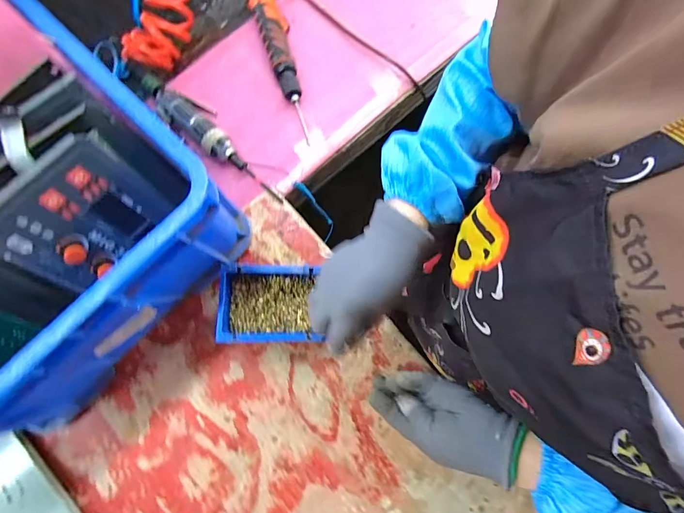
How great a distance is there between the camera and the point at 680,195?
0.151 m

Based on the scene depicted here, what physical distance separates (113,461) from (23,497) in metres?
0.116

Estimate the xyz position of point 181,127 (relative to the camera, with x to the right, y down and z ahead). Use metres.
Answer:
(-0.256, -0.207, 0.588)

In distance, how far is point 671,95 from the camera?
0.158m

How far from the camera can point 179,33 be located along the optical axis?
1.936ft

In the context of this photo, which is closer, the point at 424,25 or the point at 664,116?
the point at 664,116

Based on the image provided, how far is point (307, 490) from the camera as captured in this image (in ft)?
1.675

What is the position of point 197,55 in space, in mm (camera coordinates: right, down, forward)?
(-259, -362, 660)

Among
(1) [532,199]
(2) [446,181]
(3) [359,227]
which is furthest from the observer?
(3) [359,227]

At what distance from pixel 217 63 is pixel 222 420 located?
577mm

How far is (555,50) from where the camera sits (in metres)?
0.243

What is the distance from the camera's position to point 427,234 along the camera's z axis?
0.331 meters

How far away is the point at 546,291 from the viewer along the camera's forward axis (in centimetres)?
21.4

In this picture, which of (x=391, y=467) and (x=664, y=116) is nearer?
(x=664, y=116)

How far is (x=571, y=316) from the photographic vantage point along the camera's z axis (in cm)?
20.1

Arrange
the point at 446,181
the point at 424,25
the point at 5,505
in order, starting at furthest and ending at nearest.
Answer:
the point at 424,25, the point at 5,505, the point at 446,181

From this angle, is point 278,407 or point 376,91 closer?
point 278,407

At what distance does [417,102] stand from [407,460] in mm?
599

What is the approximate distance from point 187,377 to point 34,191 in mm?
307

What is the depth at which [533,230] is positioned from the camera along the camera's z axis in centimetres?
22.1

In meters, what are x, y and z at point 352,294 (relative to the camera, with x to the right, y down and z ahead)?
(0.009, 0.033, 0.326)

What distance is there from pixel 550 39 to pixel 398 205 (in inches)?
6.40

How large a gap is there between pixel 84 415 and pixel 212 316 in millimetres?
227
